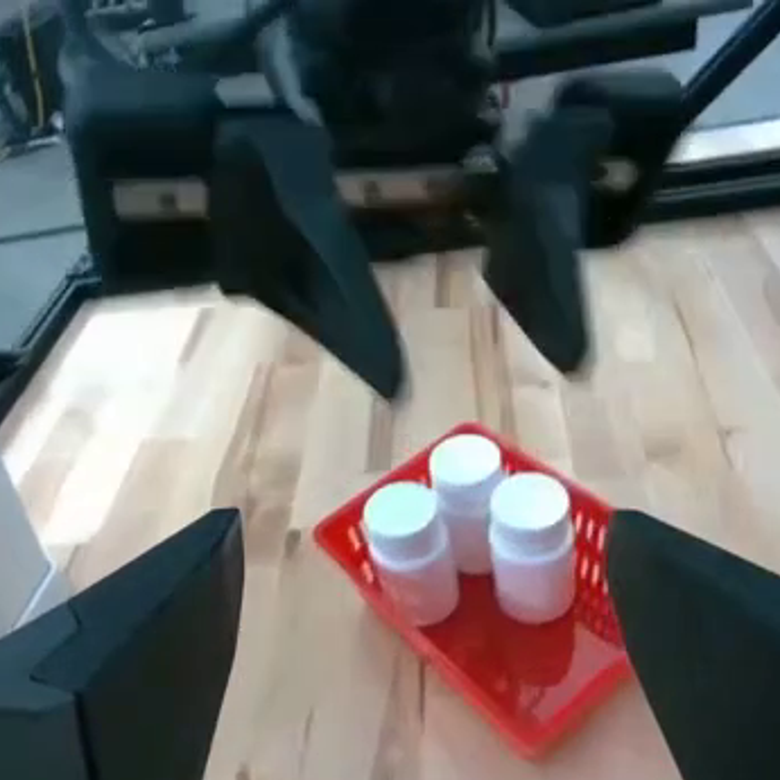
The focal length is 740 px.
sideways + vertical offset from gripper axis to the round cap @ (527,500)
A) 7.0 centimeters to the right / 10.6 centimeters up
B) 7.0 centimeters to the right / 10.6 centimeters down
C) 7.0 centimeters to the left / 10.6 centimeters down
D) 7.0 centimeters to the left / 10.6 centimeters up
B)
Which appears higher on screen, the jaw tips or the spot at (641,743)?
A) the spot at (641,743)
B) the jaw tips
B)
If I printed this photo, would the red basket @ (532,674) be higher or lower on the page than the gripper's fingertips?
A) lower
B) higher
A)
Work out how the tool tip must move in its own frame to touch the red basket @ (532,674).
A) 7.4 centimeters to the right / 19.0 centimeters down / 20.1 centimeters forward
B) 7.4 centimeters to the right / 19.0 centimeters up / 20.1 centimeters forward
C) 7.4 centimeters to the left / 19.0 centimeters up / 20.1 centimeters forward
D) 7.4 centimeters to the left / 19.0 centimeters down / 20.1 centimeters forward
A)
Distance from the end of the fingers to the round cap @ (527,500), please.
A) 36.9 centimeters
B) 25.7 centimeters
B)
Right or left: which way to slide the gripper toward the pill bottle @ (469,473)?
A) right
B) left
A)
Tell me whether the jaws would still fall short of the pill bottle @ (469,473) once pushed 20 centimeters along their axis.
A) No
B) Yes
B)
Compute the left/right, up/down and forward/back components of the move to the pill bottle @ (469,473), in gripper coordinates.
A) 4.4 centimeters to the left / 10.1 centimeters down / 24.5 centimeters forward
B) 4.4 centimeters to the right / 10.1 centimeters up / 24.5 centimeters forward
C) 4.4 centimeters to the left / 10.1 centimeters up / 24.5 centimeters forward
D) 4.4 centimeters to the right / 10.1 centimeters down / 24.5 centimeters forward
D)
